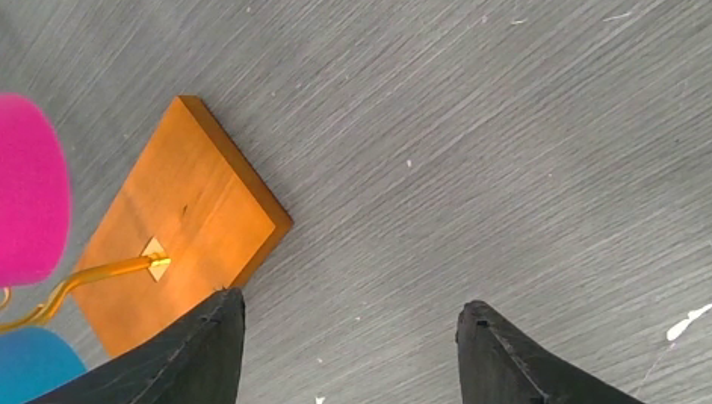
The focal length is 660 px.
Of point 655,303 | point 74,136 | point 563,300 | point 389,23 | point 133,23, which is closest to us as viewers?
point 655,303

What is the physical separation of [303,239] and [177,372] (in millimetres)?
325

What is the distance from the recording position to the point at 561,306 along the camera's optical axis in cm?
33.2

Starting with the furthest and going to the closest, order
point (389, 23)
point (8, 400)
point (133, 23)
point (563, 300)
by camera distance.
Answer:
point (133, 23) > point (389, 23) > point (563, 300) > point (8, 400)

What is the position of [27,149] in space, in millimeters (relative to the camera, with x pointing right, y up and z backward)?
(-125, 20, -250)

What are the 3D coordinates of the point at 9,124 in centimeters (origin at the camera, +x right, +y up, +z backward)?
(-13.2, 2.9, -25.0)

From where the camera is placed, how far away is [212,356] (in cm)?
11.8

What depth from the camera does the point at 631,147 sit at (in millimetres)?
309

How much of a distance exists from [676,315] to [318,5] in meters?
0.263

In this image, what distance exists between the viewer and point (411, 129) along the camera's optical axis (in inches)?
14.63

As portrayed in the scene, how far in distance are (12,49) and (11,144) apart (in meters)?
0.400

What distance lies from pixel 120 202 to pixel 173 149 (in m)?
0.072

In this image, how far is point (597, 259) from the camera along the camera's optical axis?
32.0cm

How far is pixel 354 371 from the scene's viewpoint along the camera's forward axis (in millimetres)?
408

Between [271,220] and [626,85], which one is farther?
[271,220]

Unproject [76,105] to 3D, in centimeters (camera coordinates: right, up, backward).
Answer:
(-23.0, 7.9, -54.2)

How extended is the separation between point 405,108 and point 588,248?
0.415 feet

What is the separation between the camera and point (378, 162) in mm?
386

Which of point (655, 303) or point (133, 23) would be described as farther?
point (133, 23)

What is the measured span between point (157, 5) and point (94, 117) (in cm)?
11.3

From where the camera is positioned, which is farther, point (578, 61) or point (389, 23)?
point (389, 23)

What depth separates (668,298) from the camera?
0.303 meters

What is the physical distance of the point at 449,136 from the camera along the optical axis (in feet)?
1.179
